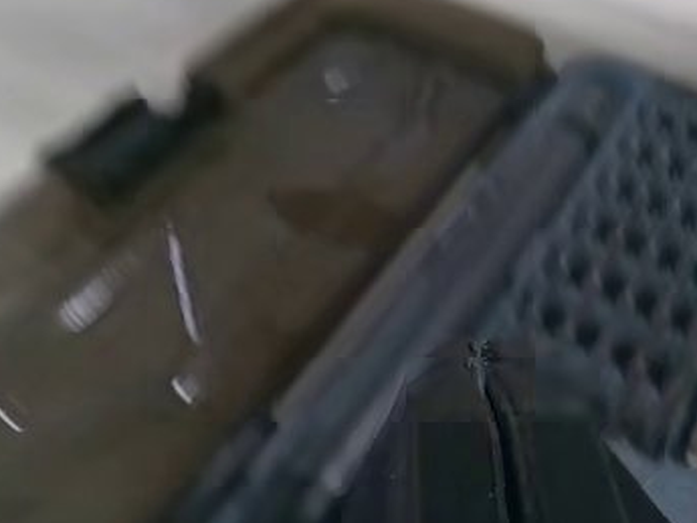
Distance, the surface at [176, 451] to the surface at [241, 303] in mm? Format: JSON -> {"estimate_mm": 40}
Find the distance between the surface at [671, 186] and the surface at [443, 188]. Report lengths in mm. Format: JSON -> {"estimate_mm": 59}
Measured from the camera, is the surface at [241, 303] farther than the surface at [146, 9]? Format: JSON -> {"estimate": false}
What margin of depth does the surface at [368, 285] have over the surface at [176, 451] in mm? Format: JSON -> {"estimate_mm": 32}
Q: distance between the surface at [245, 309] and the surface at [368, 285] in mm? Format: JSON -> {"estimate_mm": 29}
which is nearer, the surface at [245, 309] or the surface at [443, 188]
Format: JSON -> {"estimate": "surface at [245, 309]"}
